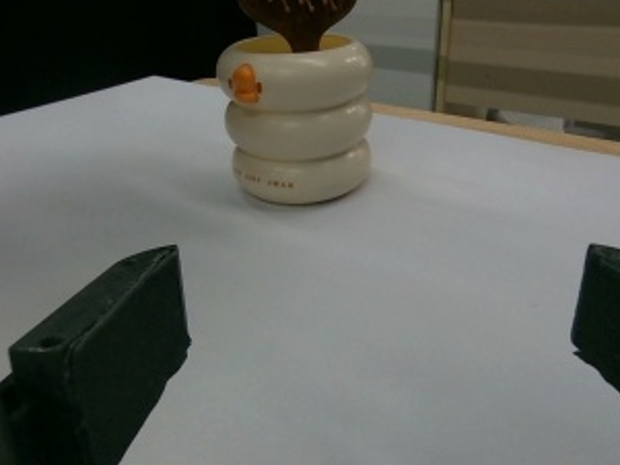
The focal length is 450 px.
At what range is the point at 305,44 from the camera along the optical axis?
0.980 feet

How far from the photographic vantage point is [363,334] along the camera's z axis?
20.7 centimetres

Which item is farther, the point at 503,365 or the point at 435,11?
the point at 435,11

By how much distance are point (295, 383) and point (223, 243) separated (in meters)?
0.120

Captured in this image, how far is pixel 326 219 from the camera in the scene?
11.69 inches

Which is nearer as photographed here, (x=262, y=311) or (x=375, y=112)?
(x=262, y=311)

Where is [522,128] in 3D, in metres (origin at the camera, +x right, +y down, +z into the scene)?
(0.224, -0.110, 0.458)

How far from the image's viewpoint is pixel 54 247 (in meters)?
0.289

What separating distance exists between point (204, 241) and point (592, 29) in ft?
4.330

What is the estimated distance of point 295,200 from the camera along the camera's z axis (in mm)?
306

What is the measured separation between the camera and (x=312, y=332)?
21.0 centimetres

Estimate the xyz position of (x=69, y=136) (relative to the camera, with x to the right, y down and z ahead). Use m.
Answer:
(-0.240, -0.096, 0.465)

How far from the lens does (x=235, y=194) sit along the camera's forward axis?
33.6 cm

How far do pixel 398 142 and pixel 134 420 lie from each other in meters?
0.366

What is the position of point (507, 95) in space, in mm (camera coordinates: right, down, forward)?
(627, -434, 1376)

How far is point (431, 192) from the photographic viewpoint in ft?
1.048

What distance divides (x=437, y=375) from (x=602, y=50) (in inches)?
53.08

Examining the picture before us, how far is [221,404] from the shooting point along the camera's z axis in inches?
7.11

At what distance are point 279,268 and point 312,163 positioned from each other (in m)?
0.080

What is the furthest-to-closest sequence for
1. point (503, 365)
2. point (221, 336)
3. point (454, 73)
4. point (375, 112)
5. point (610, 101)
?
point (454, 73) → point (610, 101) → point (375, 112) → point (221, 336) → point (503, 365)

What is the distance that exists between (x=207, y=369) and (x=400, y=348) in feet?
0.279

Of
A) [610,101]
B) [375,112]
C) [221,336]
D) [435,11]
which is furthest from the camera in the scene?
[435,11]

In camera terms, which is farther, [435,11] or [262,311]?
[435,11]
